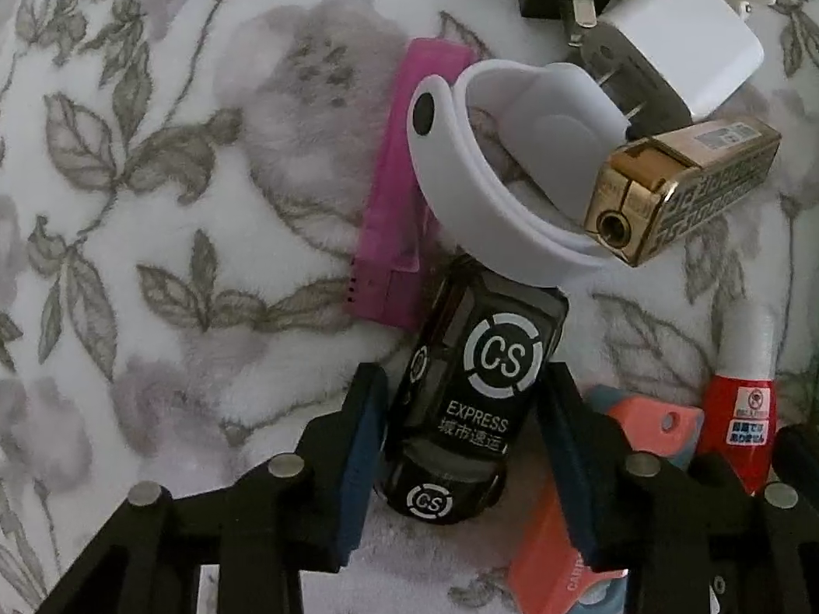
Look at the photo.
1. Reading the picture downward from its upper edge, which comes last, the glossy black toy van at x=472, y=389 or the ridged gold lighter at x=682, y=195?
The glossy black toy van
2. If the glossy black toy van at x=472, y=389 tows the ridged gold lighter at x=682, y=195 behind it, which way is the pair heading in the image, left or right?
Left
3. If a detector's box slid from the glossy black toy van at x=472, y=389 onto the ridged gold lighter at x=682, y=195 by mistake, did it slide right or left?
Right
